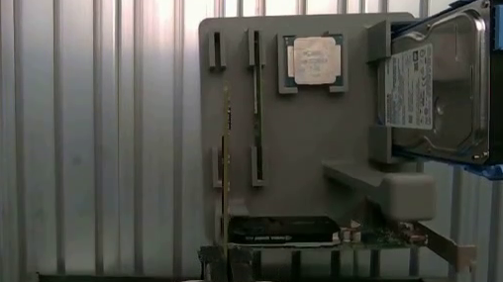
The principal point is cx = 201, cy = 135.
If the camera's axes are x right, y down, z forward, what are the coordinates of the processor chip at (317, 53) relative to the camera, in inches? (4.2, -2.9, 13.9)
